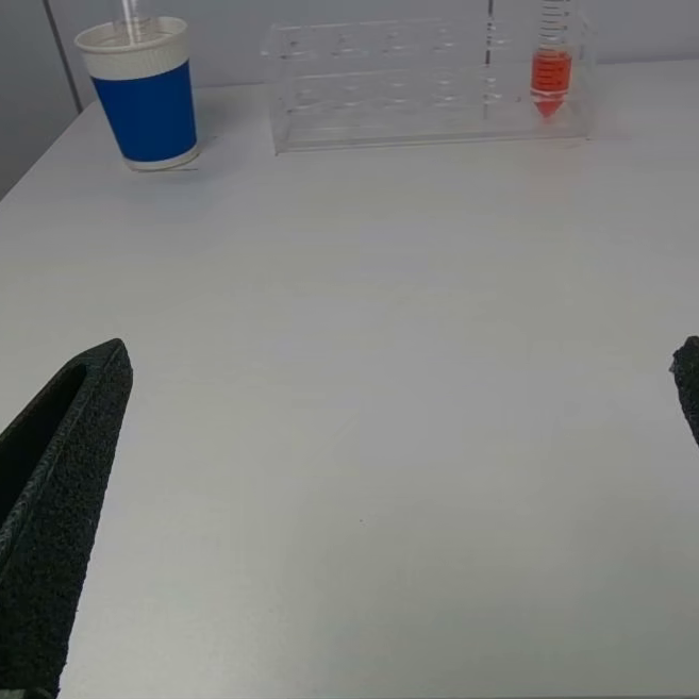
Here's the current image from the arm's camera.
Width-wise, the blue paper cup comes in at 0.064 meters.
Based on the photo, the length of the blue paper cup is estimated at 0.091 meters.
